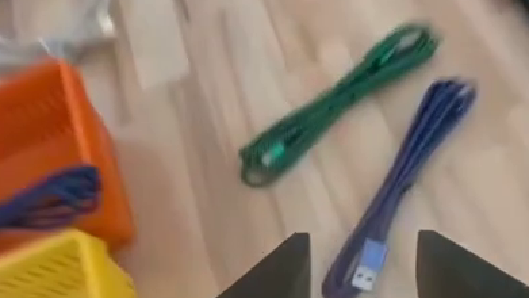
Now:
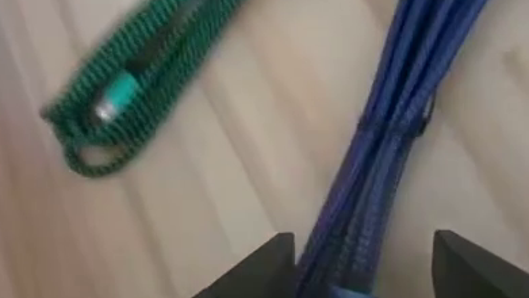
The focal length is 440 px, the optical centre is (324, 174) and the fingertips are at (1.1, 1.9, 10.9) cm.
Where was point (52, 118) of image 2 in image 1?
[243, 157]
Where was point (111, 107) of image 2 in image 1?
[270, 157]
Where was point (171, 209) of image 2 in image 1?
[290, 208]
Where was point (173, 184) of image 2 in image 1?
[293, 197]
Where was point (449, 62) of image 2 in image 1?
[423, 164]
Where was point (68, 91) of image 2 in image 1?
[252, 146]
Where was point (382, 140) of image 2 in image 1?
[392, 189]
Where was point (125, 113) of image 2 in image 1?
[275, 160]
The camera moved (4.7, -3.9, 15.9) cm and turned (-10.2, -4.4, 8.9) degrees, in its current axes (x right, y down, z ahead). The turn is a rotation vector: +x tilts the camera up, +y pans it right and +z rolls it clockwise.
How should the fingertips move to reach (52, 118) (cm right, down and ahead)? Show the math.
In image 1: (243, 157)
Lens distortion: small
Corrected for the turn = (243, 157) rotated by (10.2, 4.4, -8.9) degrees = (268, 88)
Parallax in x = 268 - 52 = 216 px
Pixels from centre = 268 - 324 = -56 px
Depth = (focal length × move right - pixels from centre × move ahead) / parallax = (440 × 4.7 - (-56) × 15.9) / 216 = (2068 - (-890.4)) / 216 = 2958.4 / 216 = 13.7 cm
Right of the camera = (x - centre x) × depth / focal length = (52 - 324) × 13.7 / 440 = -8.5 cm
Down from the camera = (y - centre y) × depth / focal length = (118 - 174) × 13.7 / 440 = -1.7 cm
Offset = (right, down, depth) - fingertips = (-8.5, -1.7, 13.7) - (1.1, 1.9, 10.9) = (-9.6, -3.6, 2.8) cm
Between the fingers? no
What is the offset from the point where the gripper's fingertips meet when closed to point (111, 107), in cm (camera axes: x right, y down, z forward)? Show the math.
In image 1: (270, 157)
Lens distortion: small
Corrected for the turn = (270, 157) rotated by (10.2, 4.4, -8.9) degrees = (295, 84)
Parallax in x = 295 - 111 = 184 px
Pixels from centre = 295 - 324 = -29 px
Depth = (focal length × move right - pixels from centre × move ahead) / parallax = (440 × 4.7 - (-29) × 15.9) / 184 = (2068 - (-461.1)) / 184 = 2529.1 / 184 = 13.7 cm
Right of the camera = (x - centre x) × depth / focal length = (111 - 324) × 13.7 / 440 = -6.6 cm
Down from the camera = (y - centre y) × depth / focal length = (107 - 174) × 13.7 / 440 = -2.1 cm
Offset = (right, down, depth) - fingertips = (-6.6, -2.1, 13.7) - (1.1, 1.9, 10.9) = (-7.7, -4.0, 2.8) cm
Between the fingers? no
